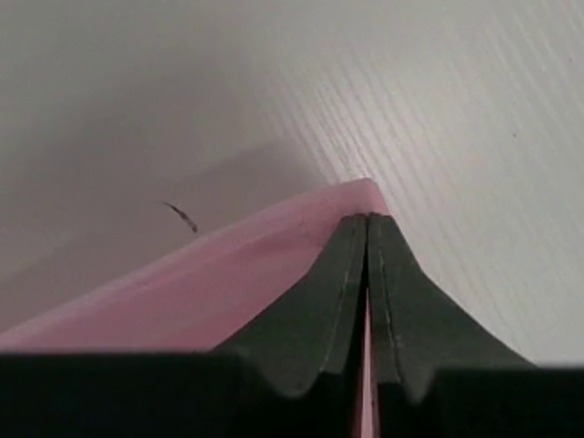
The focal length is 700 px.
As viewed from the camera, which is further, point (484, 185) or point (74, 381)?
point (484, 185)

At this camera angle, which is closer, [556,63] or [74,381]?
[74,381]

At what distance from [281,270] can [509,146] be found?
91mm

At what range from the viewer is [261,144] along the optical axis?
0.759 ft

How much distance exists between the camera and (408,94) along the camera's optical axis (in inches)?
9.21

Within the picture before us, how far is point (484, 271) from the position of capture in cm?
24.5

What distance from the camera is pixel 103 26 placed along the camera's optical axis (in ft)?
0.726

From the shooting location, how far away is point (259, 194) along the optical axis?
233mm

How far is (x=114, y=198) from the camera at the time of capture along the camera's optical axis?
229 mm

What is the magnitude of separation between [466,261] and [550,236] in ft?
0.109

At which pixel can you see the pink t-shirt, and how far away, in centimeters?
[193,279], 23.6 centimeters

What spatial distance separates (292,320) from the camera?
92 millimetres

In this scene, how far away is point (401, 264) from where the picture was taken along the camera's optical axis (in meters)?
0.114

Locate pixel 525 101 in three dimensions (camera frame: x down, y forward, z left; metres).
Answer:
(-0.042, 0.239, -0.083)

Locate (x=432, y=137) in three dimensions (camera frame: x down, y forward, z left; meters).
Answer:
(-0.028, 0.237, -0.048)

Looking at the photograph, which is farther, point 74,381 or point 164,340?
point 164,340

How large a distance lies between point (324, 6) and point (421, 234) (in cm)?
8.4

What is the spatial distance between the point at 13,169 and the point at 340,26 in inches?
4.41
